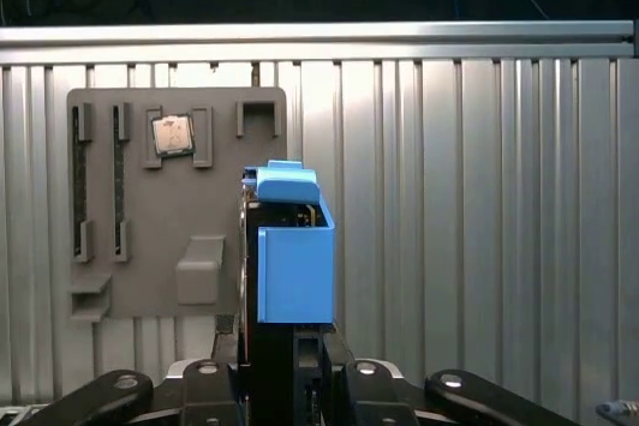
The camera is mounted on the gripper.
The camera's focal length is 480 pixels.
[request] Must the grey parts holder @ x=154, y=219 go left or right to be in the horizontal centre of the picture?
[reply] right
[request] Answer down or up: on screen, which way is the grey parts holder @ x=154, y=219 from the processor chip?
[reply] down
[request] Would the processor chip be too wide for fingers opened to 56 mm? True or false?
[reply] false
[request] State which way the processor chip must move sideways for it to be horizontally centred in the photo.
[reply] right
